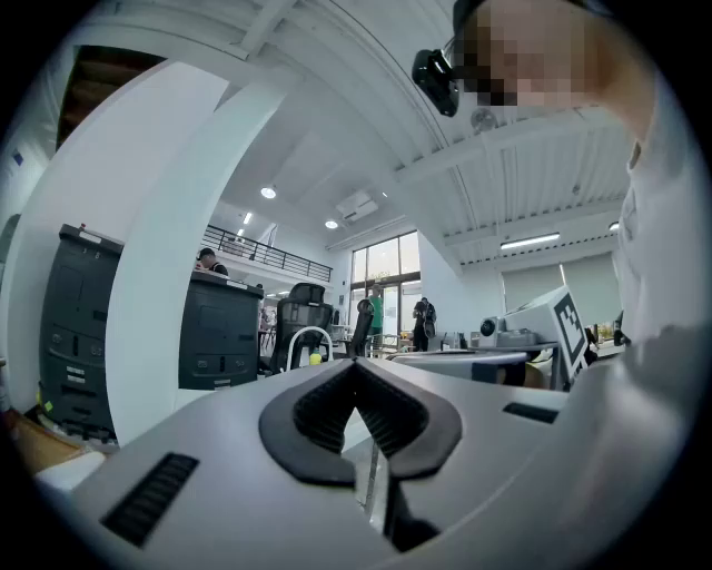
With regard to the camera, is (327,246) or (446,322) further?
(327,246)

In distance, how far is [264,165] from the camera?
393.7cm

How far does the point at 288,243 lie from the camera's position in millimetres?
6583

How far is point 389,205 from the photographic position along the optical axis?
5479 millimetres

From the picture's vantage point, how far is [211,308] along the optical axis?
2.370 feet

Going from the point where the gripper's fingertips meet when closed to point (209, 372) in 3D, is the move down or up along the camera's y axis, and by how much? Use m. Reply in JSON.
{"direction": "down", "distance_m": 0.429}

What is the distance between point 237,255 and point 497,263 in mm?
8117

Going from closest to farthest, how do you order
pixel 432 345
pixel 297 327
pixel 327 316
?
pixel 297 327 < pixel 327 316 < pixel 432 345

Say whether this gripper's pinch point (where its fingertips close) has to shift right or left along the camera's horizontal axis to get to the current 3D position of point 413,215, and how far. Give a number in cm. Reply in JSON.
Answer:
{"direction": "right", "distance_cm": 80.7}

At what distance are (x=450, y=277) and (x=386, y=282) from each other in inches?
90.67

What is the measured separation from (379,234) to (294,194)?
357.4 centimetres

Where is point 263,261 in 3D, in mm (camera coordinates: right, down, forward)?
(-3517, -763, 5885)

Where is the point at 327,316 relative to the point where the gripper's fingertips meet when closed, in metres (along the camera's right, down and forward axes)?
(-0.247, 0.254, 1.297)

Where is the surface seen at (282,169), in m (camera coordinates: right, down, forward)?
(-2.155, -3.278, 4.158)

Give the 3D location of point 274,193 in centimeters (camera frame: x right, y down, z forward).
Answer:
(-274.4, -298.0, 496.0)

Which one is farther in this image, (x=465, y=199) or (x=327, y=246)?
(x=327, y=246)

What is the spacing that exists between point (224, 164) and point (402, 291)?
571.7 centimetres

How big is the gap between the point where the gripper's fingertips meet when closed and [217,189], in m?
0.768

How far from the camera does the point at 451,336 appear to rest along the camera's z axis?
3.972 m

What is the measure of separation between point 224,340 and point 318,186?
17.207 feet

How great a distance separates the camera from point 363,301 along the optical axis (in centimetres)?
190.3

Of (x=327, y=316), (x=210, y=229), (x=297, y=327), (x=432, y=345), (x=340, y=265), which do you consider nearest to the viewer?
(x=297, y=327)

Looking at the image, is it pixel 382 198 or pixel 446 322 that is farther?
pixel 382 198

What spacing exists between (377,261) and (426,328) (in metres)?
3.600

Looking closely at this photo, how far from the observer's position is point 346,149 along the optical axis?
1.315m

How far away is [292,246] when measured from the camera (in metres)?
6.679

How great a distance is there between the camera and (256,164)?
3.862 metres
